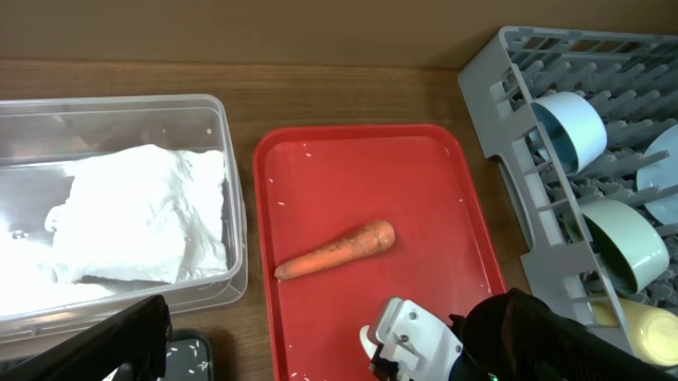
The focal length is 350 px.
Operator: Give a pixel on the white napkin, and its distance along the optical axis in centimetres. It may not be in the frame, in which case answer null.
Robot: (139, 229), 32.5 centimeters
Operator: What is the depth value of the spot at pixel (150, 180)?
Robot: 34.4 centimeters
